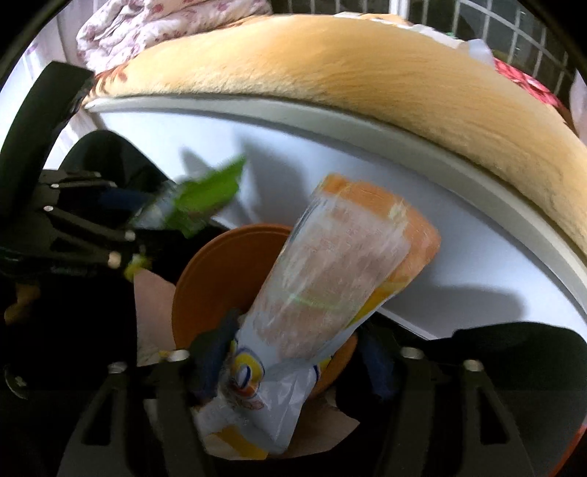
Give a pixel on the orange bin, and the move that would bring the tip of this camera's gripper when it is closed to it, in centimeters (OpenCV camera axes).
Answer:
[219,278], offset (-12.3, 0.2, 22.0)

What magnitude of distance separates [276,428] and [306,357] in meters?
0.043

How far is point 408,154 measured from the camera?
0.125 meters

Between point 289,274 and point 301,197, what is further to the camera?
point 301,197

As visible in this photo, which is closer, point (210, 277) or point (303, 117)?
point (303, 117)

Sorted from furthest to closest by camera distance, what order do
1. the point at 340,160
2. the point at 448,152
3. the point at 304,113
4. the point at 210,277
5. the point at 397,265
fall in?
the point at 210,277, the point at 340,160, the point at 304,113, the point at 448,152, the point at 397,265

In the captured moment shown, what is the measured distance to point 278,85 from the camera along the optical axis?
120 millimetres

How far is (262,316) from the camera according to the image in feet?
0.282

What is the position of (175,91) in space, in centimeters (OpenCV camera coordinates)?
(-12.3, -16.7, 16.1)

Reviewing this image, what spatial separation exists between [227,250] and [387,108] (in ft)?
0.907

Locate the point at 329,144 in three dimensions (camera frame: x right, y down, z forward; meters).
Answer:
(0.030, -0.097, 0.181)

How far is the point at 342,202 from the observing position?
8.1cm

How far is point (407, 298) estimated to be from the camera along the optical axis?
12.81 inches

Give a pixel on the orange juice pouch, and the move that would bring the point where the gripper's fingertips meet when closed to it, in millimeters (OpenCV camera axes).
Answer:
(330, 293), offset (11, -23, -52)

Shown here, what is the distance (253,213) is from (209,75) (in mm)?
278

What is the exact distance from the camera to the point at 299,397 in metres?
0.091

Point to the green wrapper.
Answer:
[206,202]

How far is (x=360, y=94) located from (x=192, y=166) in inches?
14.53

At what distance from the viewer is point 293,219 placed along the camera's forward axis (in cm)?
33.7

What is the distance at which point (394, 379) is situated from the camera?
0.220 feet
